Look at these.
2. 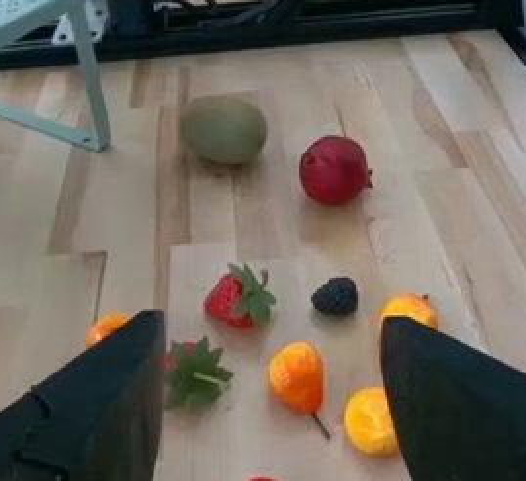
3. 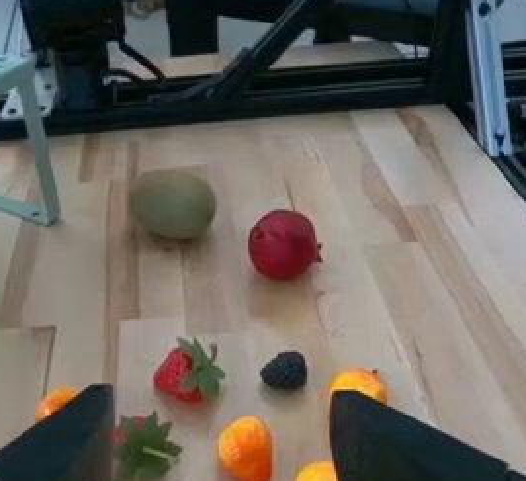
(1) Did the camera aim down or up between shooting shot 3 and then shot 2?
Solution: down
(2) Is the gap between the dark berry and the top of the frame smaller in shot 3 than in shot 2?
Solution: no
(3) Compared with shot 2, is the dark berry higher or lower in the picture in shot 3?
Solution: lower
